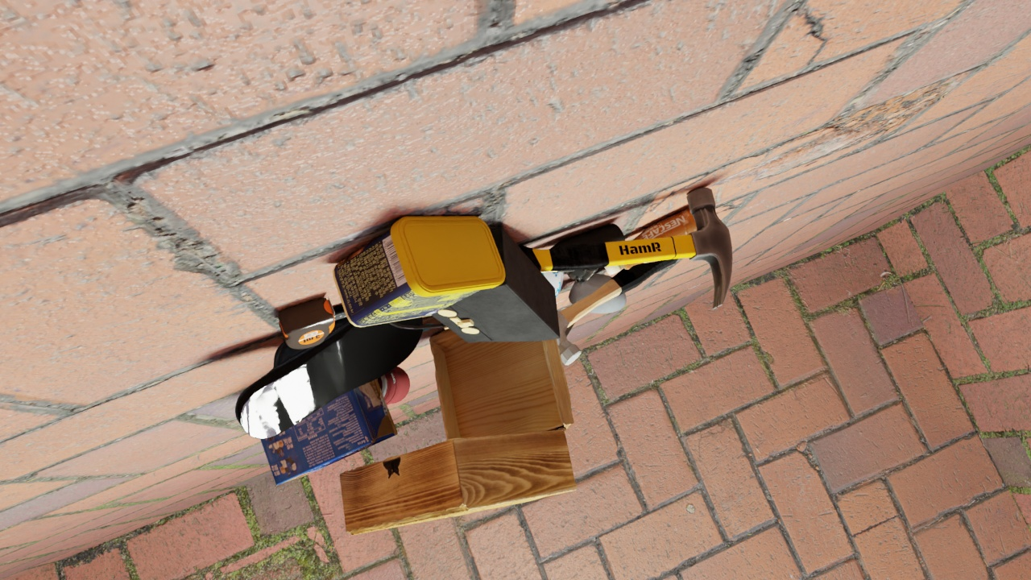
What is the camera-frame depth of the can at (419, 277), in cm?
73.0
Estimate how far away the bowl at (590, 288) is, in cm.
135.2
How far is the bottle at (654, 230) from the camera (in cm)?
116.4
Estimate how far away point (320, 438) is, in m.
1.077
